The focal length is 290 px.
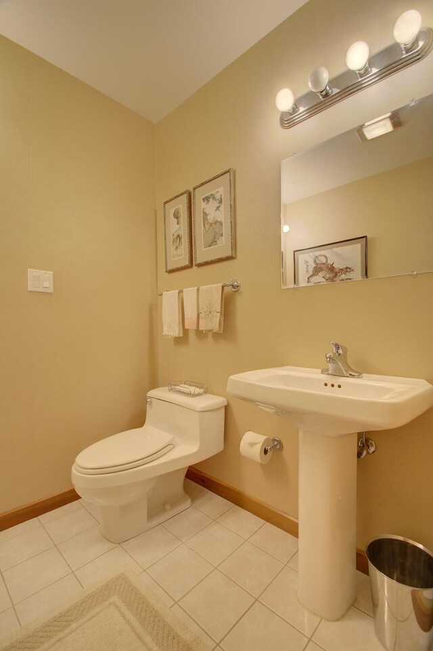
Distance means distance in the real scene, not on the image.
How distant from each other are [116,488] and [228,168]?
1.62 metres

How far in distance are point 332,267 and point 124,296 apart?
1258 mm

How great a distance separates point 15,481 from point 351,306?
1738 mm

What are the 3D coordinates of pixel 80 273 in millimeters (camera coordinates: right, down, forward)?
(-775, -294, 1658)

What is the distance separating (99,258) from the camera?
5.72 feet

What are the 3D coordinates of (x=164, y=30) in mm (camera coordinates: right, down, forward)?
(-248, -1413, 1396)

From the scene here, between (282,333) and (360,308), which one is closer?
(360,308)

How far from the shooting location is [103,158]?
5.80ft

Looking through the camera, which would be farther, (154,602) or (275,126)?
(275,126)

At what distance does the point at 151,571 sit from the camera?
3.66 feet

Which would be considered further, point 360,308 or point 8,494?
point 8,494

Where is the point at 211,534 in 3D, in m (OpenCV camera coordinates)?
(-0.02, 0.95, 1.32)

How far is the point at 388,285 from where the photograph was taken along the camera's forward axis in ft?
3.42

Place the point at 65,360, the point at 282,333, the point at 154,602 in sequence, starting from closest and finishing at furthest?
the point at 154,602
the point at 282,333
the point at 65,360

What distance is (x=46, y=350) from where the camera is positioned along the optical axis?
1531 mm

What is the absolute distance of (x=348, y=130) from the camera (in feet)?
3.72

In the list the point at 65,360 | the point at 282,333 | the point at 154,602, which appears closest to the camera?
the point at 154,602

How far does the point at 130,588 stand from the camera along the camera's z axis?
1.04 metres

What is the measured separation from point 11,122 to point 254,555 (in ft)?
7.45

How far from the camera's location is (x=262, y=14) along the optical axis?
131cm

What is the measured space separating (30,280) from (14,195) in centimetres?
42

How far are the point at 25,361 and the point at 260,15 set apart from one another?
6.41 ft

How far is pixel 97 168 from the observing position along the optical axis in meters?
1.74
